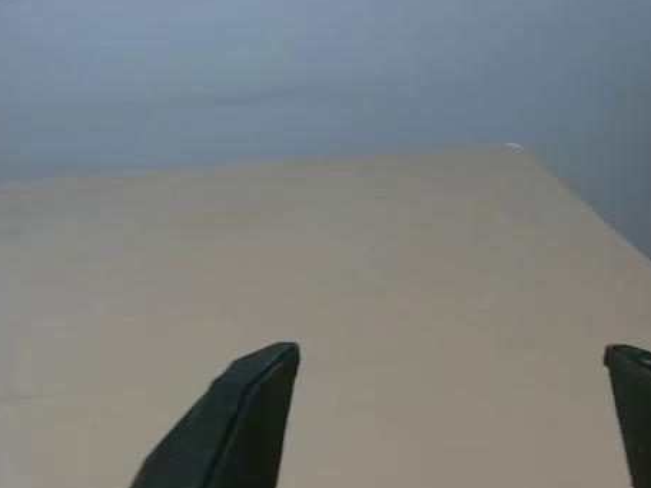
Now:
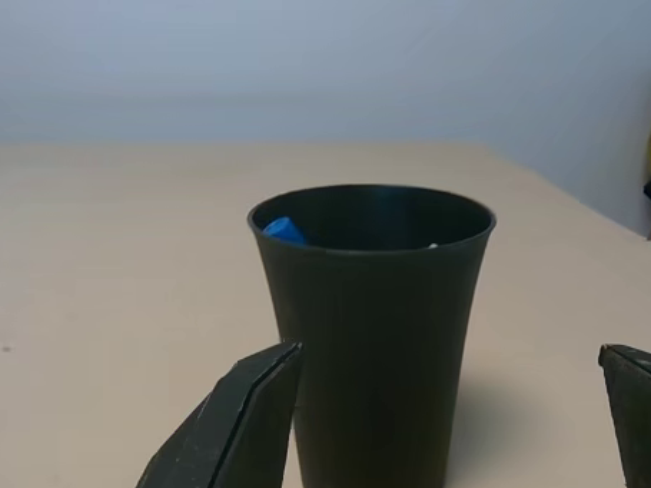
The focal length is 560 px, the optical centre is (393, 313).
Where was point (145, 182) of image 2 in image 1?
[169, 233]
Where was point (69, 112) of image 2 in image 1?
[90, 122]
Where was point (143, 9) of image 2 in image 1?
[156, 9]
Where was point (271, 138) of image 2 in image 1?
[296, 134]
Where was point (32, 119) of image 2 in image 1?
[54, 132]
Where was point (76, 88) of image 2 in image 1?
[95, 97]
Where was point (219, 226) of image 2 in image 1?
[247, 308]
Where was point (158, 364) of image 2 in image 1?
out of view
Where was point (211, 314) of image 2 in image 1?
hidden
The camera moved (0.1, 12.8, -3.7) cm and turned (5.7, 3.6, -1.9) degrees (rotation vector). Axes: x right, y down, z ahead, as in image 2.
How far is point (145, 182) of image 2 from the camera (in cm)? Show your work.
Match in image 1: (169, 233)
Lens distortion: small
With the camera's turn undone = (169, 233) rotated by (-5.7, -3.6, 1.9) degrees = (131, 280)
Parallax in y = 280 − 182 = 98 px
Pixels from centre = 280 − 313 = -33 px
Depth = (focal length × move down − pixels from centre × move ahead) ÷ parallax = (560 × 12.8 − (-33) × (-3.7)) ÷ 98 = (7168 − 122.1) ÷ 98 = 7045.9 ÷ 98 = 71.9 cm
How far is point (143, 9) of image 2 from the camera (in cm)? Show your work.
Match in image 1: (156, 9)
Lens distortion: small
With the camera's turn undone = (156, 9) rotated by (-5.7, -3.6, 1.9) degrees = (135, 63)
Parallax in y = 63 − 9 = 54 px
Pixels from centre = 63 − 313 = -250 px
Depth = (focal length × move down − pixels from centre × move ahead) ÷ parallax = (560 × 12.8 − (-250) × (-3.7)) ÷ 54 = (7168 − 925) ÷ 54 = 6243 ÷ 54 = 115.6 cm
